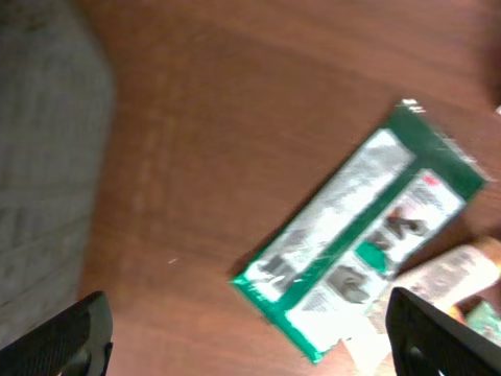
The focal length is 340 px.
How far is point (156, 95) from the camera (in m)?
0.398
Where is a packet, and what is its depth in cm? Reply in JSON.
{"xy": [407, 182], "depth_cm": 40.1}
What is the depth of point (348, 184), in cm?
40.2
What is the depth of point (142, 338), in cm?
40.0
